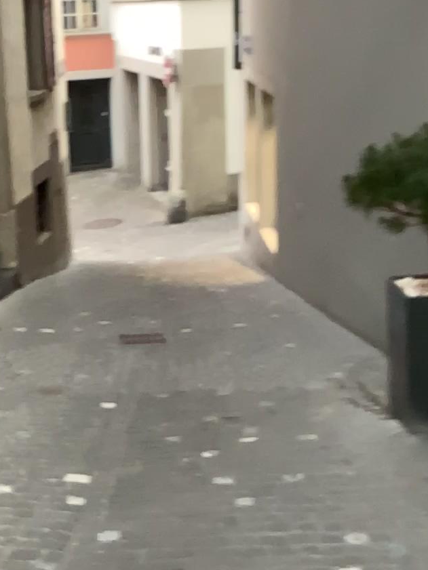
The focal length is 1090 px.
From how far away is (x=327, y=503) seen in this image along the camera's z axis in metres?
4.44

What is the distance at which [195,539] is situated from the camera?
4.08 meters

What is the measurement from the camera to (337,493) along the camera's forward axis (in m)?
4.56

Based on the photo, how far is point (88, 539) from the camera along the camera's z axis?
161 inches
